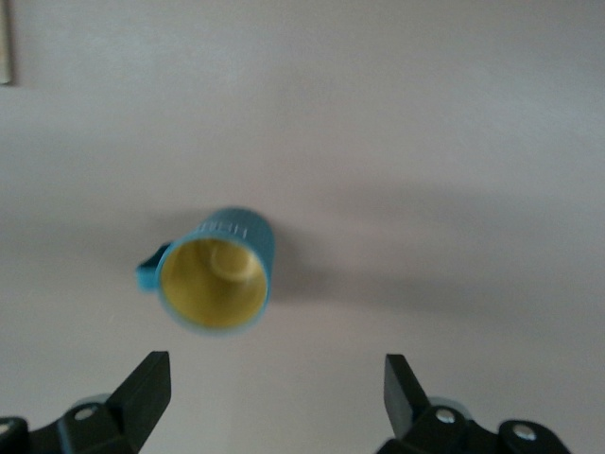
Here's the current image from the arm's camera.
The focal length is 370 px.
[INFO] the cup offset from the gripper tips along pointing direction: 19.0 centimetres
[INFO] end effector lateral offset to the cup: 7.9 centimetres to the left
